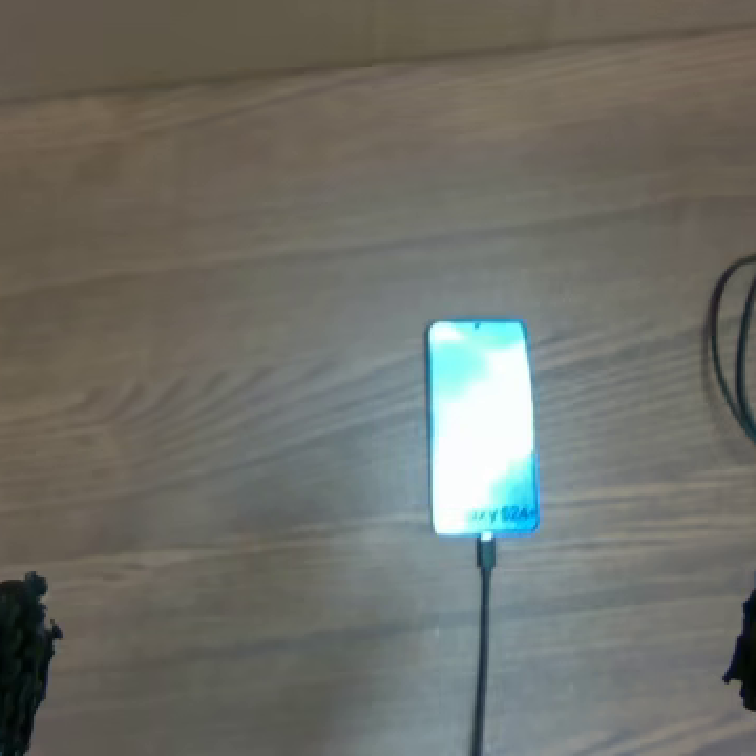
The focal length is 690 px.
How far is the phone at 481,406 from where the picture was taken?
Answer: Its depth is about 50.4 cm.
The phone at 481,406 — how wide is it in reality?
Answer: 7.4 cm or so.
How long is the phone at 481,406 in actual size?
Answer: That's around 15.7 cm.
